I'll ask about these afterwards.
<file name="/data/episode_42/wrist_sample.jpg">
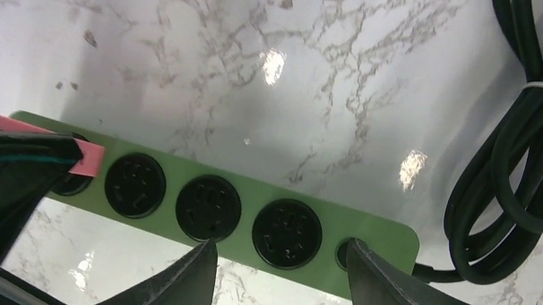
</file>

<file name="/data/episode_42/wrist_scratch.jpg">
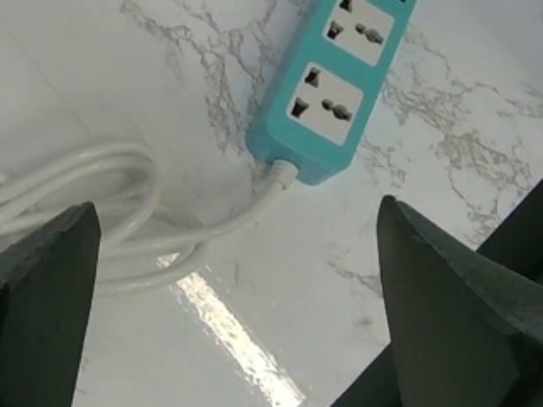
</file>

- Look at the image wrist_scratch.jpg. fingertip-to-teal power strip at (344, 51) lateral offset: right by 5.4 cm
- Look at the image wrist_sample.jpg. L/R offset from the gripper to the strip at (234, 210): left by 2.5 cm
